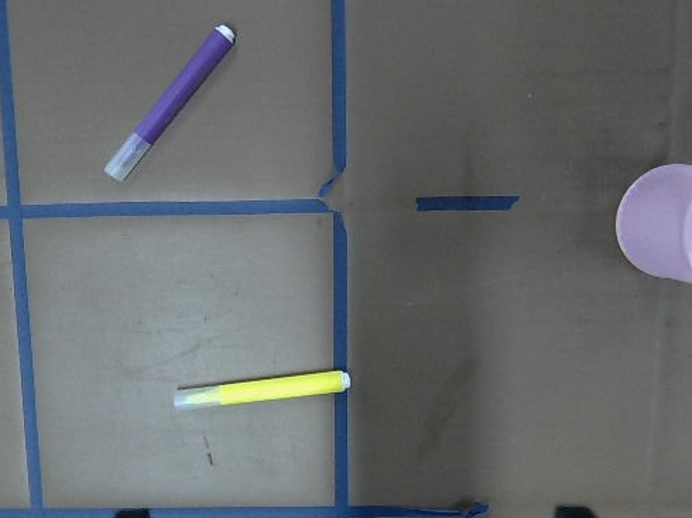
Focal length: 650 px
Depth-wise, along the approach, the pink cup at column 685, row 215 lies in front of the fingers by 0.23 m.
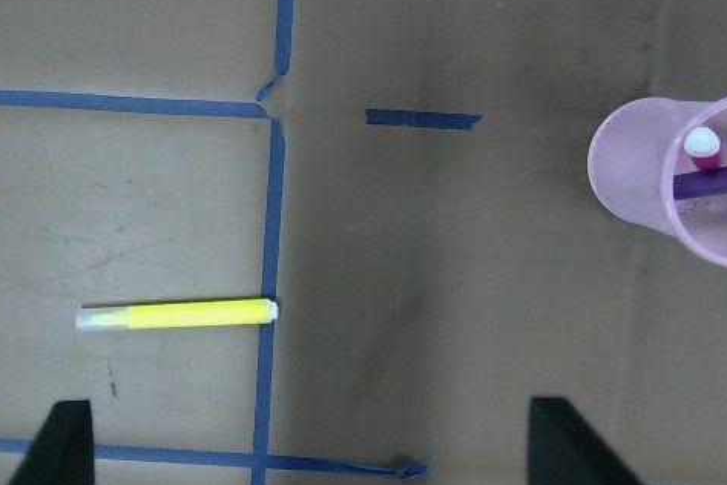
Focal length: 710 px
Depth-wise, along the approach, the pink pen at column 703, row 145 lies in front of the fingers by 0.19 m.
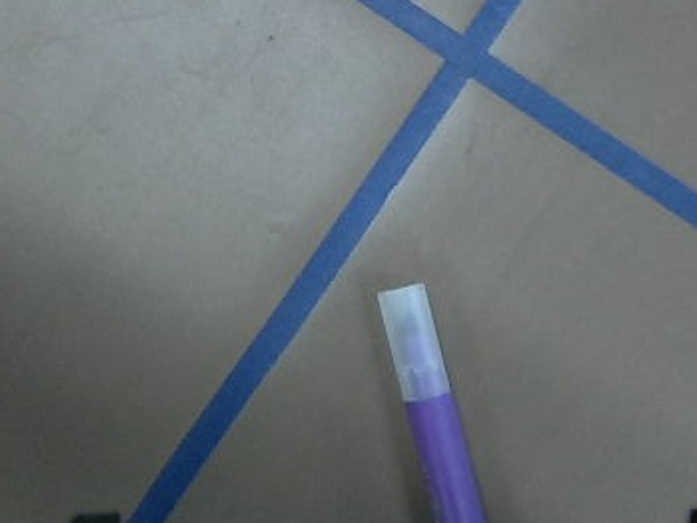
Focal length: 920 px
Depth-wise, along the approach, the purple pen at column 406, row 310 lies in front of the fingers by 0.13 m.
